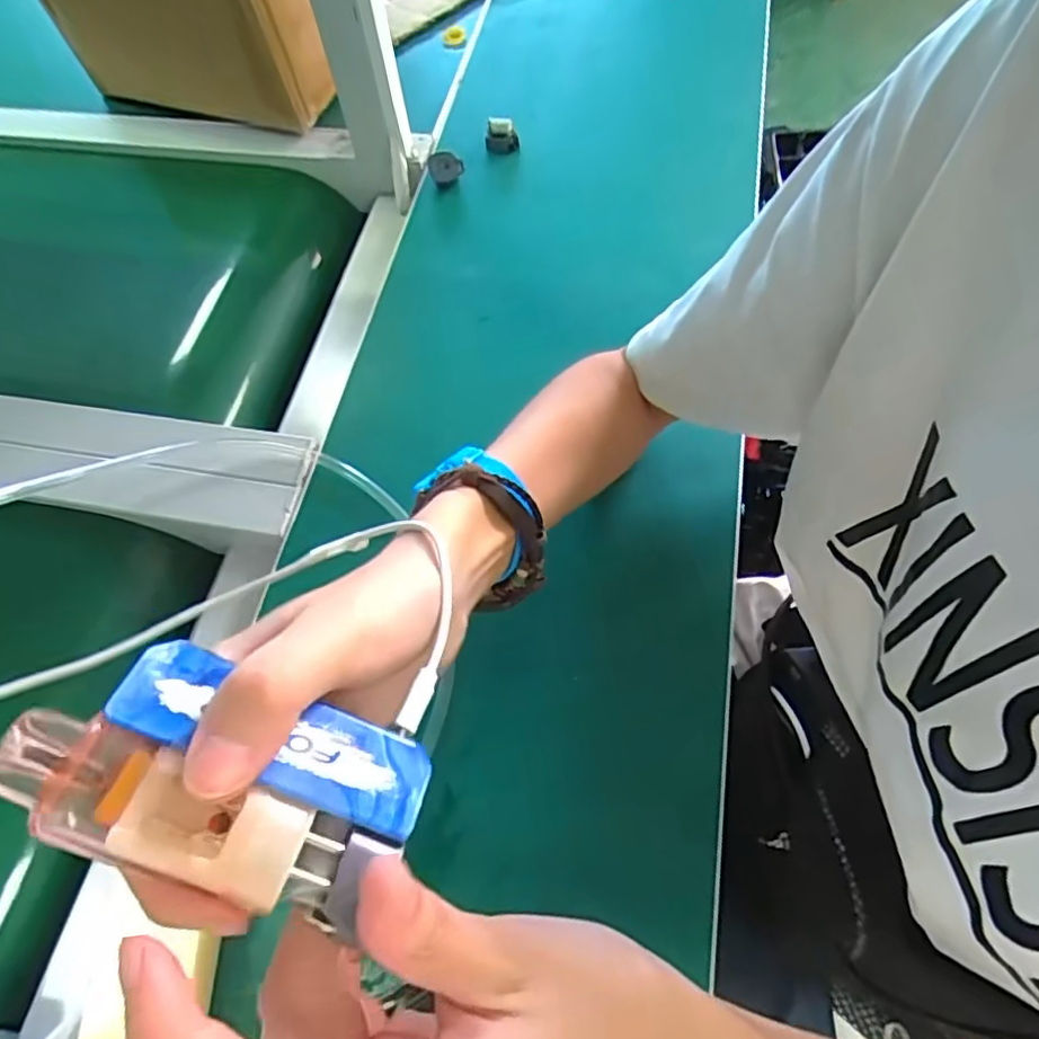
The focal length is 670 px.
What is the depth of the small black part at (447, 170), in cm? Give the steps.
Endpoints: (445, 150), (445, 189)
Actual size ≈ 3.4 cm
Apparent size = 189 − 150 = 39 px
Distance = focal length × actual size / apparent size = 670 × 3.4 / 39 = 58.4 cm
